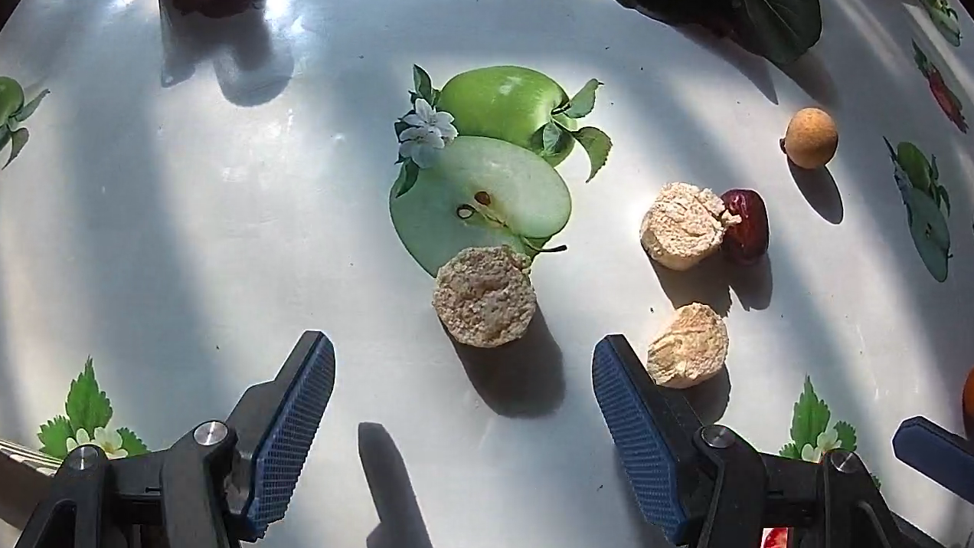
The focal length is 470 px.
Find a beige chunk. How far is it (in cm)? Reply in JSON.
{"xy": [482, 293], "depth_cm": 12.9}
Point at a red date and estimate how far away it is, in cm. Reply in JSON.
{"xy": [746, 237], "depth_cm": 14.3}
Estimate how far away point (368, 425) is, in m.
0.131
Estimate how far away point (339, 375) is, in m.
0.136
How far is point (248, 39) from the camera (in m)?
0.182
